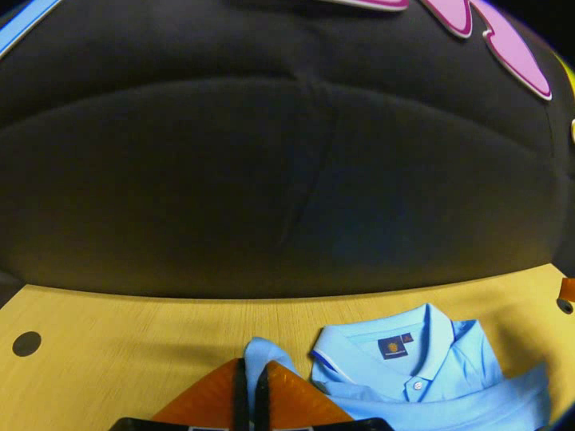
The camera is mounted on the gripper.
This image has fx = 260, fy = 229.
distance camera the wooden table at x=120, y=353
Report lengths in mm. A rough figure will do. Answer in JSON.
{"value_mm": 212}
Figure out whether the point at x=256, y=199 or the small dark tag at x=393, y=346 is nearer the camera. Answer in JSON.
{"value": "point at x=256, y=199"}
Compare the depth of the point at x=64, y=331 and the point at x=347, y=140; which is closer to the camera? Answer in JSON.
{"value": "point at x=347, y=140"}
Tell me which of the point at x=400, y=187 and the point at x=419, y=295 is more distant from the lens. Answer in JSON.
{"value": "point at x=419, y=295"}
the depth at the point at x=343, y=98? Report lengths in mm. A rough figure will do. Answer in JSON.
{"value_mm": 156}
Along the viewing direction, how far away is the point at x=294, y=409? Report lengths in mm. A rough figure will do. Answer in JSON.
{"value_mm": 73}
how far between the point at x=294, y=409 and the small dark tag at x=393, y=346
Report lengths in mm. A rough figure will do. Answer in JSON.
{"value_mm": 226}
